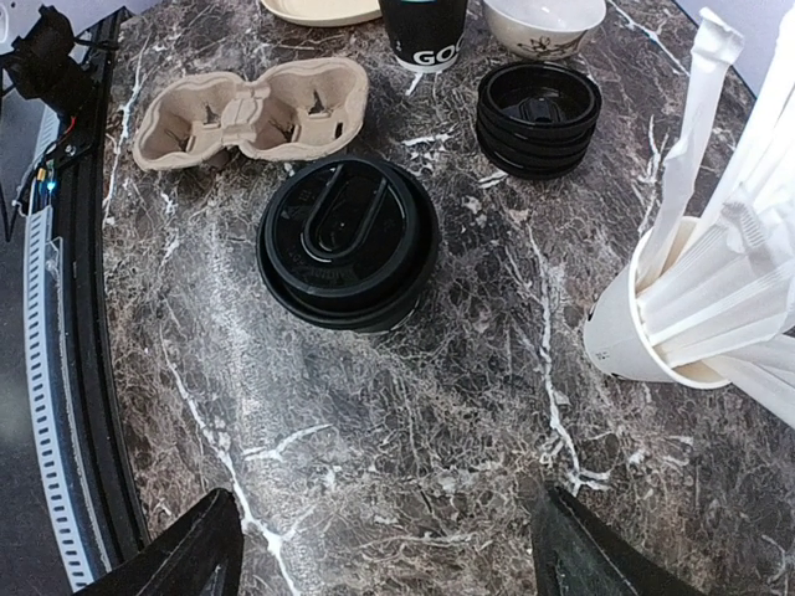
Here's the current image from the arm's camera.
Suppose the photo is turned upside down. Does the lid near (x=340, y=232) end up nearer the bottom than the cup?
no
Would the camera flash's light be stronger by the time it reached the lid than at the cup?
yes
Relative to the cup, does the lid belong to the background or the foreground of the shot?
the foreground
If the picture were mirrored top-to-bottom, would the cup then sit nearer the bottom edge than the lid?
yes
